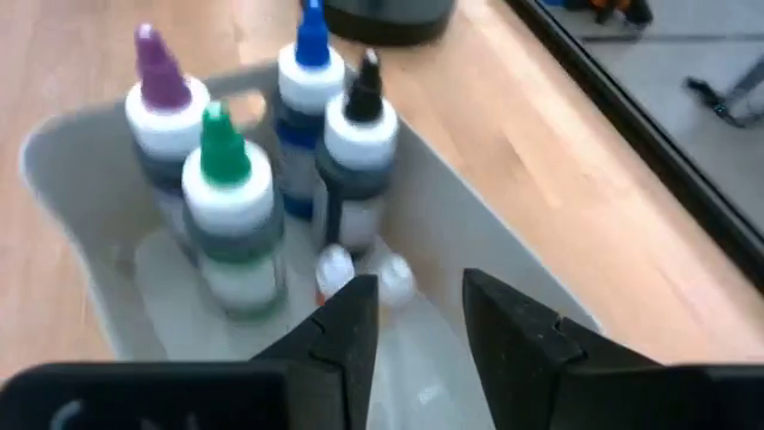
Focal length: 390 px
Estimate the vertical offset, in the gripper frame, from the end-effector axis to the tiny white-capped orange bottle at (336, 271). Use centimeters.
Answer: 2.7 cm down.
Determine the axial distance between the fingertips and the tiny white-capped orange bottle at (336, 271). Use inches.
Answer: 2.2 in.
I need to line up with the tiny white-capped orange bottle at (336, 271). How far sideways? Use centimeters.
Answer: 3.2 cm to the left.
